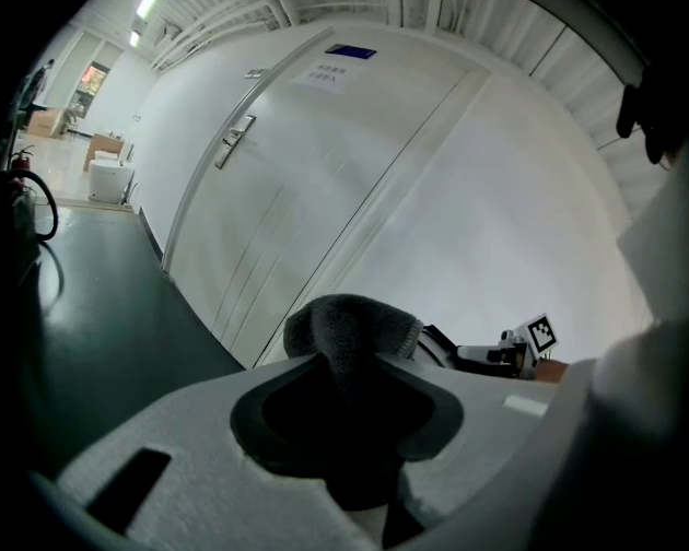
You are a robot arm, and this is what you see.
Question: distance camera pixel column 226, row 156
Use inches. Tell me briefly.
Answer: From where the picture was taken, pixel column 226, row 156 is about 26.3 inches away.

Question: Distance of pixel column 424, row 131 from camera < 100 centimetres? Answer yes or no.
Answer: yes

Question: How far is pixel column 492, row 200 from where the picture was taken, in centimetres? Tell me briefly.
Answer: In this image, the depth of pixel column 492, row 200 is roughly 46.4 centimetres.

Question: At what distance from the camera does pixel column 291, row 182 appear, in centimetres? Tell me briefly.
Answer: Seen from the camera, pixel column 291, row 182 lies at a depth of 61.2 centimetres.

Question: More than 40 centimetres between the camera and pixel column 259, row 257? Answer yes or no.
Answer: yes

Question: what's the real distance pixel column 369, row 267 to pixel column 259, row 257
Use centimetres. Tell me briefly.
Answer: Between pixel column 369, row 267 and pixel column 259, row 257, the distance is 46.7 centimetres.

